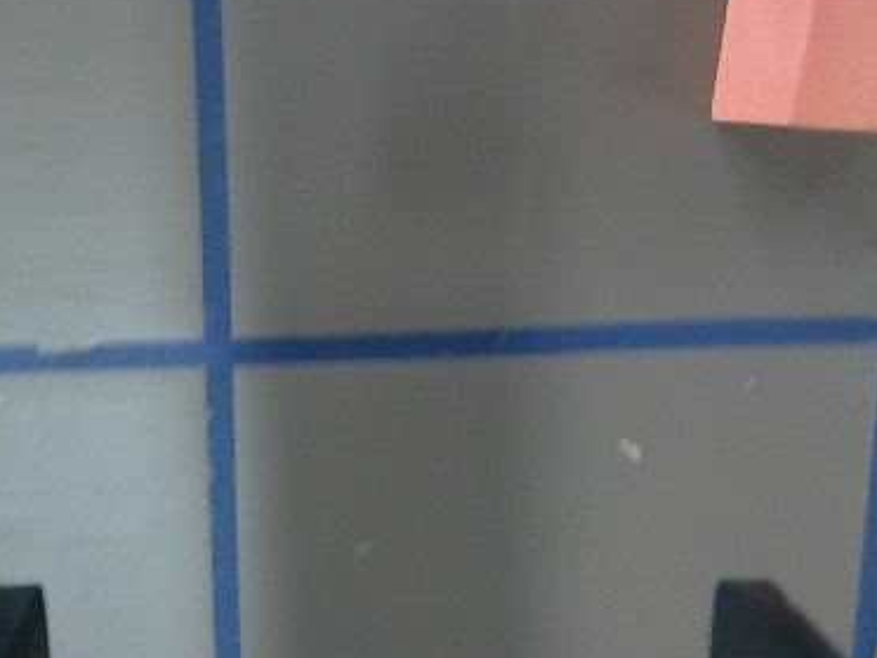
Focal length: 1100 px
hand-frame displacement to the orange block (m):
0.14 right; 0.10 up; 0.17 forward
